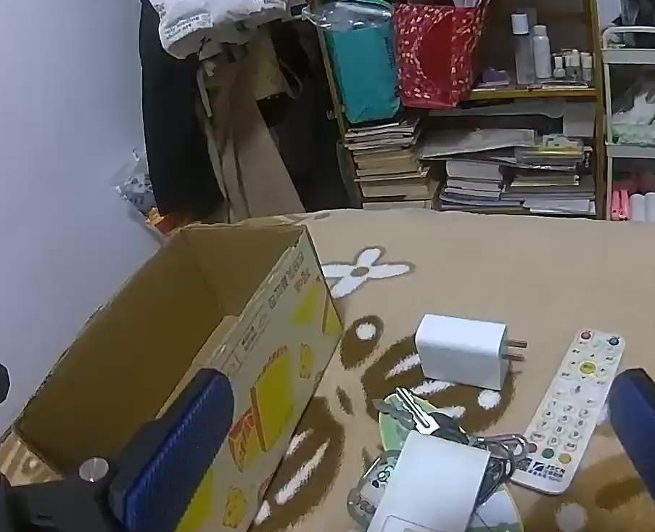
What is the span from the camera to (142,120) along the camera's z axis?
4.087 ft

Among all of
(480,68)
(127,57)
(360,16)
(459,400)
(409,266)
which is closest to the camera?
(459,400)

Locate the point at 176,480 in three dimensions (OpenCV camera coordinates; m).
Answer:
(-0.032, 0.042, 0.079)

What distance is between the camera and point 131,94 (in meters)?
1.200

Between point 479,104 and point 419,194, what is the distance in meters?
0.295

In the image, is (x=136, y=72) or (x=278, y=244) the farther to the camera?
(x=136, y=72)

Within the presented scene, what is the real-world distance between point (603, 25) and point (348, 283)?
1063 millimetres

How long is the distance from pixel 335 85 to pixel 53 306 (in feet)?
3.282

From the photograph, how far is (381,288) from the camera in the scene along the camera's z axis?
0.444m

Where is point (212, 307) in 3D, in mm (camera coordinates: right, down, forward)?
(-119, 42, 450)

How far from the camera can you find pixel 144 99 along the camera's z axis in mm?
1093

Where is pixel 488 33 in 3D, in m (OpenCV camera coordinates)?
(0.409, -0.629, 1.028)

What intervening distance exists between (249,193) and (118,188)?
0.396 m

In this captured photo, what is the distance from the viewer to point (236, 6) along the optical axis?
0.780 metres

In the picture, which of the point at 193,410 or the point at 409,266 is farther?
the point at 409,266

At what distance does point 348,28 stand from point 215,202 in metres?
0.588

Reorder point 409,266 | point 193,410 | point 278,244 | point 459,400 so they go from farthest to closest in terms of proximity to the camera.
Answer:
point 409,266
point 278,244
point 459,400
point 193,410

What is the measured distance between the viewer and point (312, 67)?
49.06 inches

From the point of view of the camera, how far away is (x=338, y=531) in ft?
0.830

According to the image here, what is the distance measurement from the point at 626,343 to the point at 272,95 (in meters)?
1.101

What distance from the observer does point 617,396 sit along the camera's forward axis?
0.277ft

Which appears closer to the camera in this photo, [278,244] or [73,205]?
[278,244]

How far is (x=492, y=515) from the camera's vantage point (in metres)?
0.226
